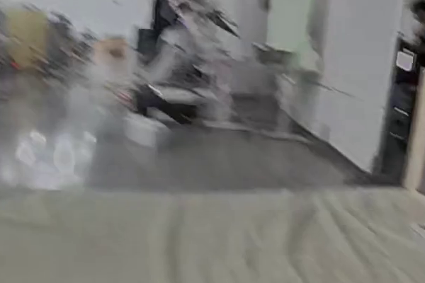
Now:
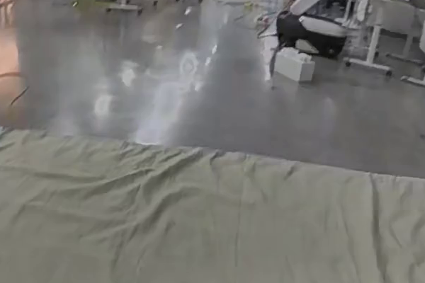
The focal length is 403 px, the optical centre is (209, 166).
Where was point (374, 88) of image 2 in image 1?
[233, 148]
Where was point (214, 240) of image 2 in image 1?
out of view
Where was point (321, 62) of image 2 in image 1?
[177, 129]
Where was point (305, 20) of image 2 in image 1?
[158, 89]
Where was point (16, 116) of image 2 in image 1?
out of view
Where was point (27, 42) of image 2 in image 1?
out of view
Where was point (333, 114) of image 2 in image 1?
[191, 175]
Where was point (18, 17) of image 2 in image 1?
out of view
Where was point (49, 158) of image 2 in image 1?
out of view
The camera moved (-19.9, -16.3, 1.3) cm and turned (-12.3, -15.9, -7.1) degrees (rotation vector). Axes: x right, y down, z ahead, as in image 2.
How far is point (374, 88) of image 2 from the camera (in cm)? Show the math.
In image 1: (233, 148)
Lens distortion: too large to triangulate
Depth by eye ≈ 320.7 cm
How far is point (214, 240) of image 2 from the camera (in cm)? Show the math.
In image 1: out of view, so can't triangulate
Depth by eye ≈ 72.3 cm
